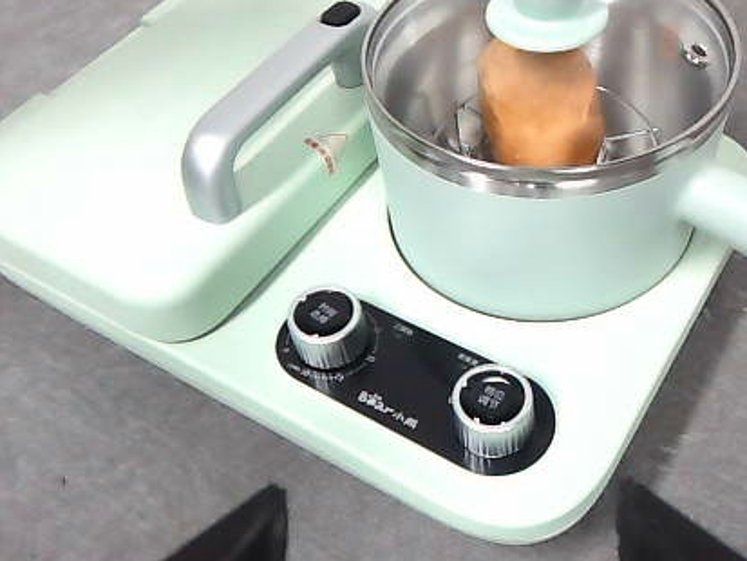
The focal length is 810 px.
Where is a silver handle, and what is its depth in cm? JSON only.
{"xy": [330, 40], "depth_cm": 39.3}
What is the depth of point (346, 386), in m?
0.355
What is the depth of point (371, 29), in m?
0.353
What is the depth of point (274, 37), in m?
0.460
